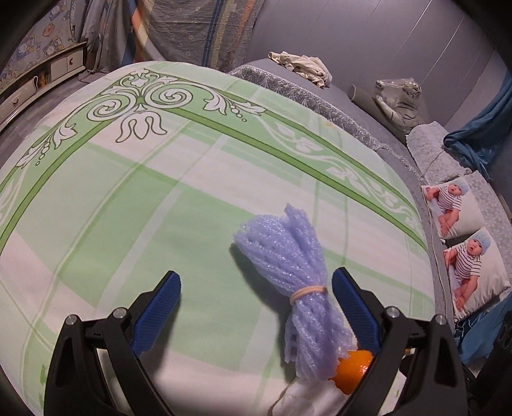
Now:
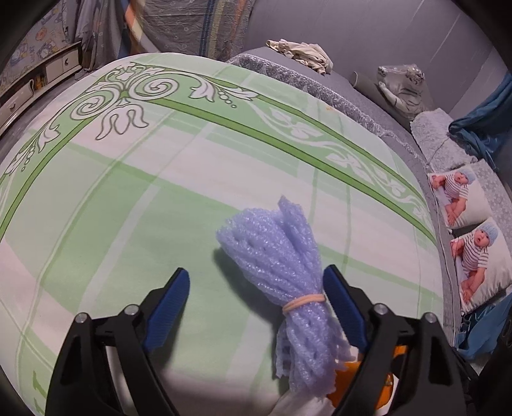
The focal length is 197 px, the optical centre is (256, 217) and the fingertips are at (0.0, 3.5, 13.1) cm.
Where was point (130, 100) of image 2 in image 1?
[146, 107]
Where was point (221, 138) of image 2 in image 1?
[234, 149]
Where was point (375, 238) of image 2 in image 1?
[370, 243]
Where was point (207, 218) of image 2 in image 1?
[224, 220]
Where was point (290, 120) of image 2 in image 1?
[294, 135]
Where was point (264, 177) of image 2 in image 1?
[273, 186]
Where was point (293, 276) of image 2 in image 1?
[297, 270]
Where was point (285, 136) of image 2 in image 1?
[290, 150]
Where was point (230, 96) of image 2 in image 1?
[241, 110]
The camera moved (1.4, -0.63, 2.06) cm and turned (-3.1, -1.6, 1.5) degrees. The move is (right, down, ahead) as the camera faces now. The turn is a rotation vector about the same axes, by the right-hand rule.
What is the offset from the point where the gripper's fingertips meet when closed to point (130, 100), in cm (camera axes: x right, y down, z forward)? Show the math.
Match in image 1: (146, 107)
Lens distortion: too large to triangulate
Estimated depth ≈ 17.1 cm
Right of the camera ≈ -15.4 cm
Down from the camera ≈ -14.3 cm
From the fingertips = (right, down, depth) - fingertips = (-15.4, -14.3, 17.1) - (0.0, 3.5, 13.1) = (-15.4, -17.8, 4.0) cm
Between the fingers? no
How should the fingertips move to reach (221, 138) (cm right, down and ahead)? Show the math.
Match in image 1: (234, 149)
Lens distortion: too large to triangulate
Estimated depth ≈ 18.1 cm
Right of the camera ≈ -3.4 cm
Down from the camera ≈ -7.8 cm
From the fingertips = (right, down, depth) - fingertips = (-3.4, -7.8, 18.1) - (0.0, 3.5, 13.1) = (-3.4, -11.3, 5.0) cm
Between the fingers? no
